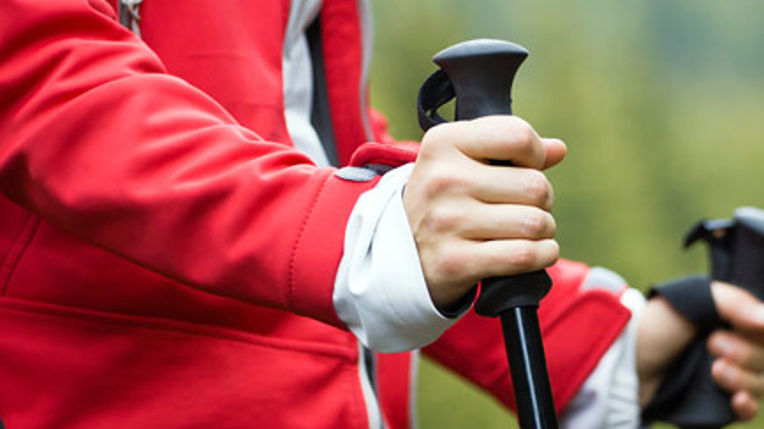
Query: I'm wondering whether the black pole grip at 481,99 is less wide than 0.029 meters. (Y/N)
Result: N
Query: Estimate the actual length of the black pole grip at 481,99. No need to be exact.
Result: about 0.12 meters
Query: how far away is the black pole grip at 481,99 from the camera in this shot
No need to be exact.
Result: about 0.81 meters
